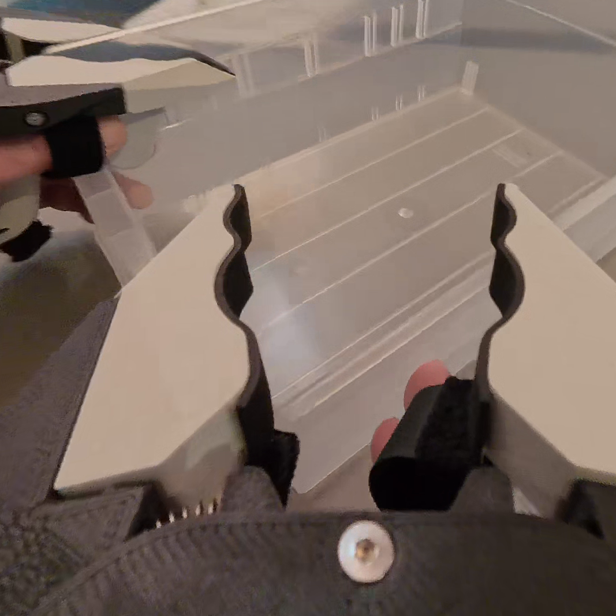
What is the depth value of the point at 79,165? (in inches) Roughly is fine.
9 inches
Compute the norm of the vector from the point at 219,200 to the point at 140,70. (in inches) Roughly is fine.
5 inches
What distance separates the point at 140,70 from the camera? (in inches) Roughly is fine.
8 inches
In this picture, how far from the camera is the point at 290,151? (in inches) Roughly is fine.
12 inches
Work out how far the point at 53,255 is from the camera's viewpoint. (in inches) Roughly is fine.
12 inches
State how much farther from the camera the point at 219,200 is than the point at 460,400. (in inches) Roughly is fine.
1 inch
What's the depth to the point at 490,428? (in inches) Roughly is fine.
3 inches
